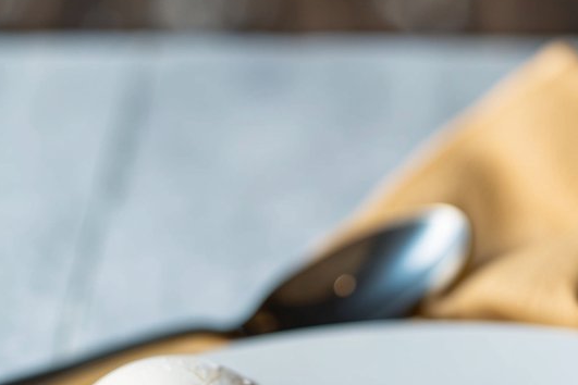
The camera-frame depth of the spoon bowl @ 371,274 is 19.8 in.
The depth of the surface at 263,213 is 22.5 in.
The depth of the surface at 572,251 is 19.4 in.
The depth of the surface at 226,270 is 21.5 in.
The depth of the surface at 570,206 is 21.2 in.
